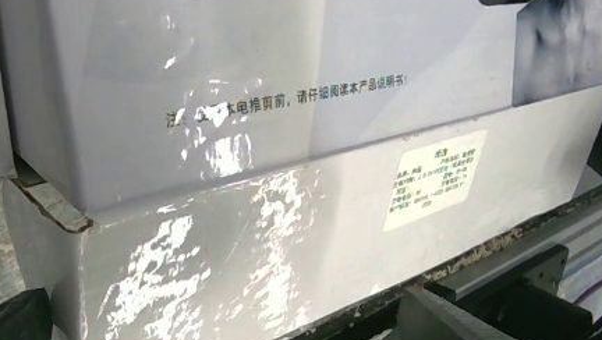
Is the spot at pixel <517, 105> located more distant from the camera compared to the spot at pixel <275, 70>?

yep

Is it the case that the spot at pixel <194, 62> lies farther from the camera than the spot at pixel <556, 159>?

nope

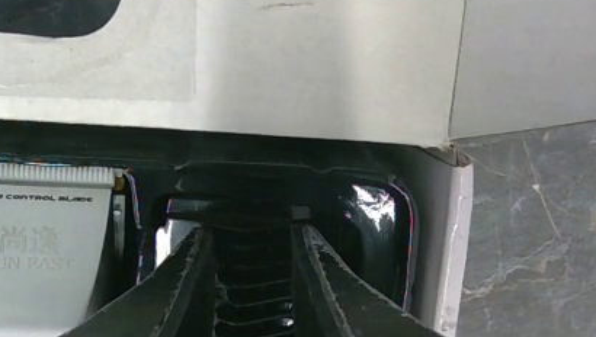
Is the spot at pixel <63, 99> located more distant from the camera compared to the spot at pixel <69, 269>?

nope

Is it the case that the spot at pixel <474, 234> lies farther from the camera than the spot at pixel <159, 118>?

yep

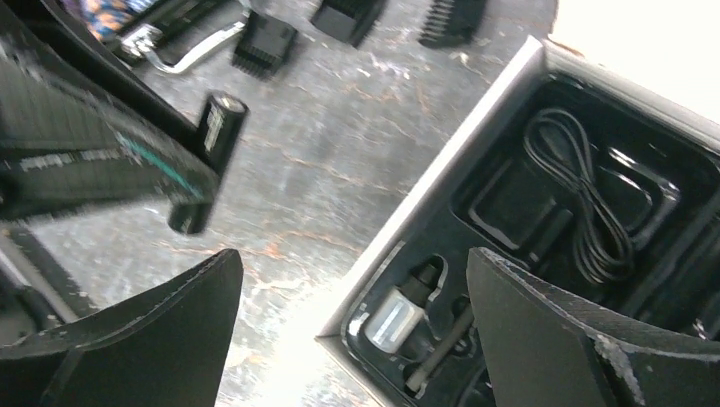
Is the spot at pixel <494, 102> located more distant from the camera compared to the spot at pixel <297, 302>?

nope

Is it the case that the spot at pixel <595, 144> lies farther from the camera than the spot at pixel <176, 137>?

yep

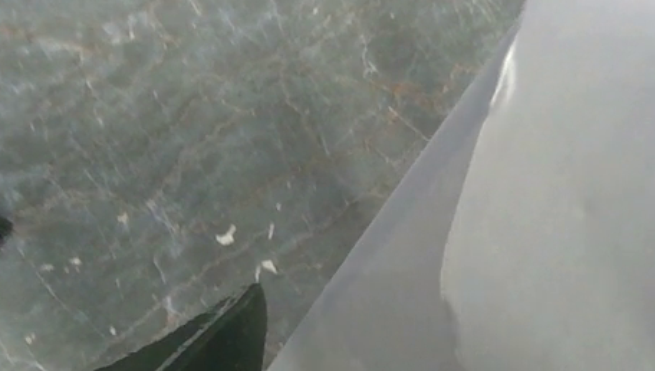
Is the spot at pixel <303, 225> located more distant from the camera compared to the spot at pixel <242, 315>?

yep

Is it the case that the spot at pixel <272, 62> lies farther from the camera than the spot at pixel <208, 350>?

yep

